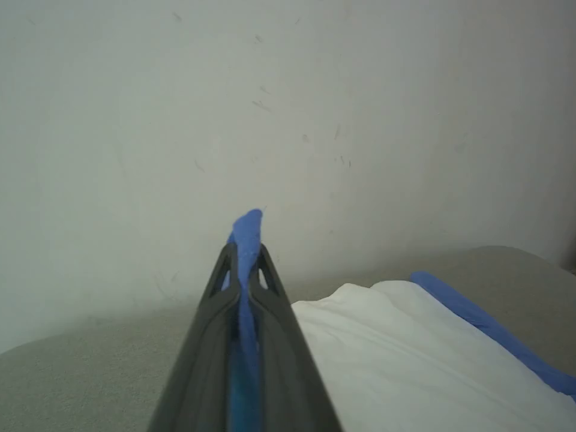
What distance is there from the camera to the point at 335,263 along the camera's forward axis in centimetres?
69.4

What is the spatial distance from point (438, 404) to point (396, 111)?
457 mm

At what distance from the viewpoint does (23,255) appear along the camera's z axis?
0.444 metres

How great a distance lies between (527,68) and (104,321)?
0.988 m

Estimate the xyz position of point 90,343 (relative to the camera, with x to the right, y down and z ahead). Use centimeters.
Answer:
(-30.4, 19.8, 42.6)

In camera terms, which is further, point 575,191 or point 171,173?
point 575,191

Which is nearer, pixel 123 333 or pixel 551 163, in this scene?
pixel 123 333

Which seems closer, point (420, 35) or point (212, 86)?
point (212, 86)

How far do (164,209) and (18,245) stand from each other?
242mm

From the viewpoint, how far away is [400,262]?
30.17 inches

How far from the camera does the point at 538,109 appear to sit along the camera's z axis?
0.681 m

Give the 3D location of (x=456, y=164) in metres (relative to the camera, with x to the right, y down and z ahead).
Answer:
(0.362, -0.113, 0.675)

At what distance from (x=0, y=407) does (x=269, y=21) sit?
0.634 metres

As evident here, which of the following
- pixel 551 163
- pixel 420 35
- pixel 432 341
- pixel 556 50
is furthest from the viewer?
pixel 551 163

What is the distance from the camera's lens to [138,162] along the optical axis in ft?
1.454

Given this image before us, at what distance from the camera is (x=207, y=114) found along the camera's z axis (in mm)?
447

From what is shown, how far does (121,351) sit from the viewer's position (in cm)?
41.2

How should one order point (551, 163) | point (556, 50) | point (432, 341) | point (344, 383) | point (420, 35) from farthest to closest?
point (551, 163) > point (556, 50) > point (420, 35) > point (432, 341) > point (344, 383)

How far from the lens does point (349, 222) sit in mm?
649

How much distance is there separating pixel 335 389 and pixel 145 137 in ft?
1.412

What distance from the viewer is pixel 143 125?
420 millimetres

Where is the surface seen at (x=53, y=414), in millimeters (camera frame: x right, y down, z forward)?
(-282, 242, 323)

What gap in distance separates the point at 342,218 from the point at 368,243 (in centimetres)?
10.7
